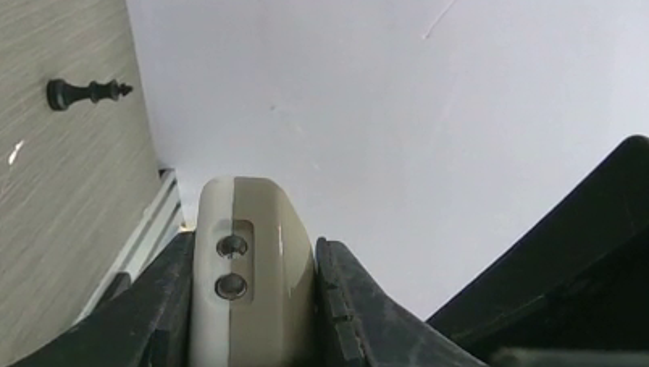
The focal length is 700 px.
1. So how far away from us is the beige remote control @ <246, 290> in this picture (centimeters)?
11.2 centimetres
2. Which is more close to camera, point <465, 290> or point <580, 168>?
Point <465, 290>
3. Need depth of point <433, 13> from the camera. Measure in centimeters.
72.7 centimetres
